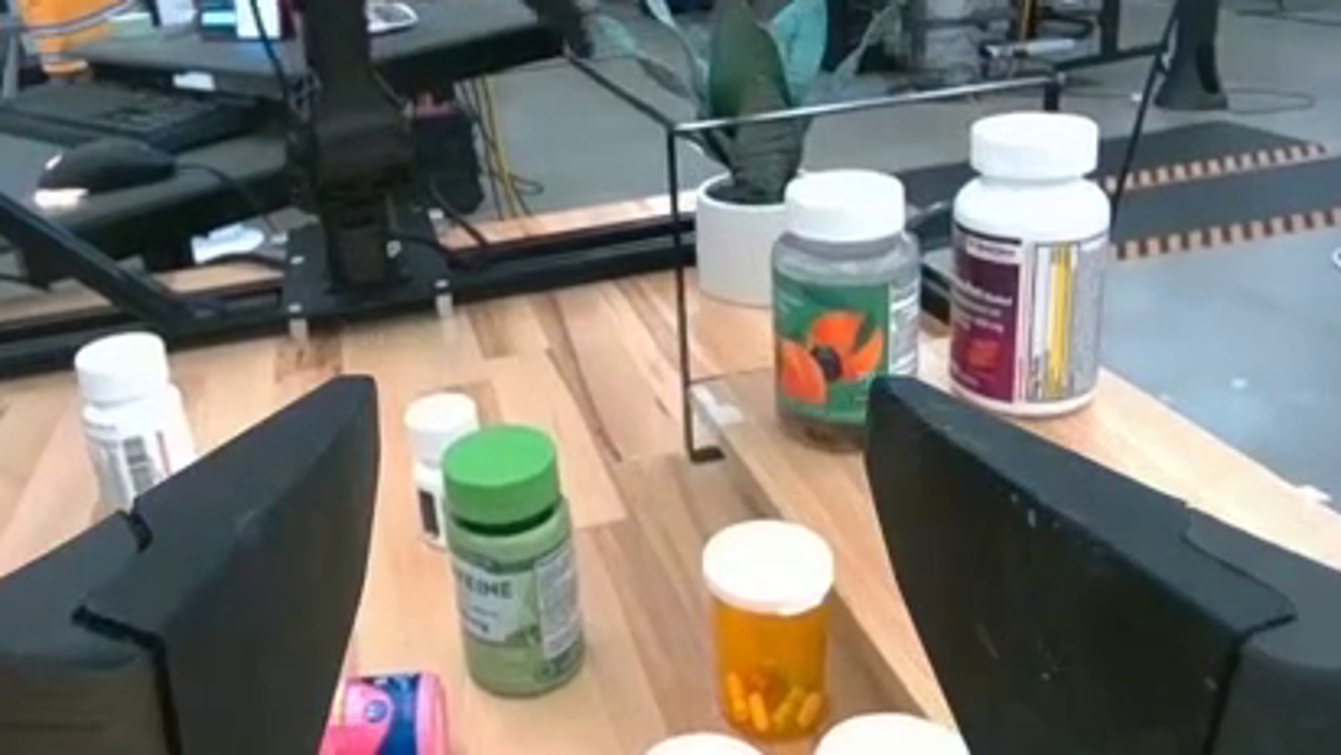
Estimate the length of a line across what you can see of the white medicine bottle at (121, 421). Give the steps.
Physical size ~ 4.8 cm
Edge pixels: (87, 430), (184, 405)
Size in the image = sqrt((184 - 87)**2 + (430 - 405)**2) = 100 px
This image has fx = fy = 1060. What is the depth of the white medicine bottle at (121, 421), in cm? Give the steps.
Distance = focal length * physical size / size in the image = 1060 * 4.8 / 100 = 50.9 cm
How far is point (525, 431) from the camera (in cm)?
41.1
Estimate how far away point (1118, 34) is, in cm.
358.6
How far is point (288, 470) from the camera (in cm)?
8.1
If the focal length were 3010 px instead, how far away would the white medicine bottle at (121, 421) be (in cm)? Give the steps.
Distance = focal length * physical size / size in the image = 3010 * 4.8 / 100 = 144.5 cm
